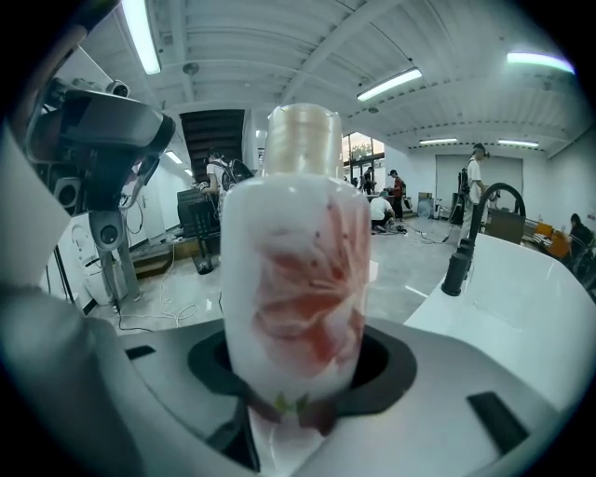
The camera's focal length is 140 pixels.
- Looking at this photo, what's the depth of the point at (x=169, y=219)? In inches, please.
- 150.6 inches.
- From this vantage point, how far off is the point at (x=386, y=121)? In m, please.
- 2.911 meters.
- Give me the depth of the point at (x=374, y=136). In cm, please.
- 385.8 centimeters.
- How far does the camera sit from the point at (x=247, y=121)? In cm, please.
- 242.7 centimeters.
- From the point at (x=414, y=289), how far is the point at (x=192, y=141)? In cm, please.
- 458.7 centimeters.
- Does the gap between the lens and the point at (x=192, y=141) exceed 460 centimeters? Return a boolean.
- False
